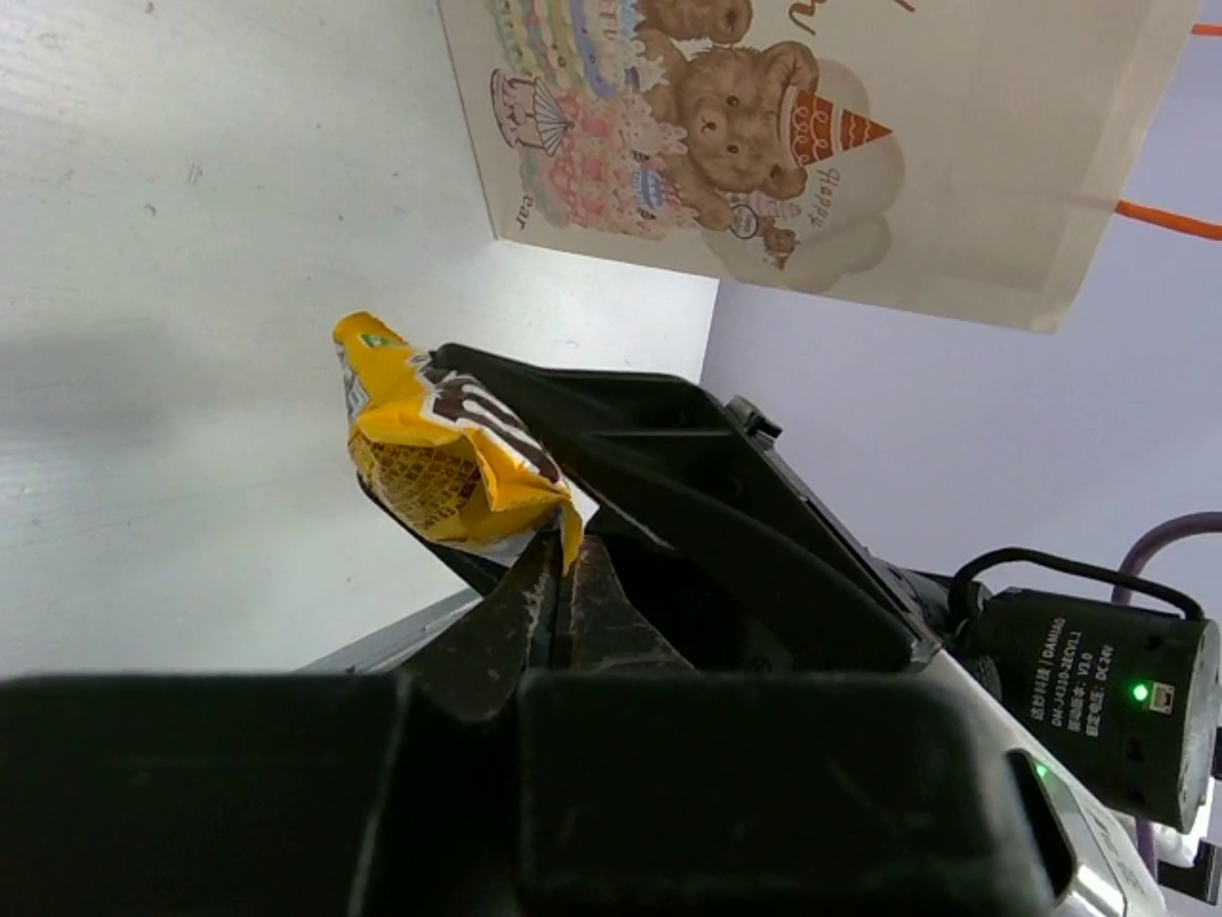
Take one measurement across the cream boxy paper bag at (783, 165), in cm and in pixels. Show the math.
Actual size ~ 27.0 cm
Edge pixels: (480, 165), (1131, 165)
Size in the image = 1131 - 480 = 651 px
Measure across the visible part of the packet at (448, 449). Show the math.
Actual size ~ 3.3 cm
Edge pixels: (394, 515), (494, 395)
Size in the image = sqrt((494 - 394)**2 + (515 - 395)**2) = 156 px
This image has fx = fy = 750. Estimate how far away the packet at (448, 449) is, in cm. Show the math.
Distance from the camera = focal length * actual size / size in the image = 750 * 3.3 / 156 = 15.9 cm
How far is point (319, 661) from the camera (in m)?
0.355
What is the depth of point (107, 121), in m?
0.210
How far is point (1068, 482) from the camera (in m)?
0.765
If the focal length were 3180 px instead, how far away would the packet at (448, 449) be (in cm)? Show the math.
Distance from the camera = focal length * actual size / size in the image = 3180 * 3.3 / 156 = 67.3 cm
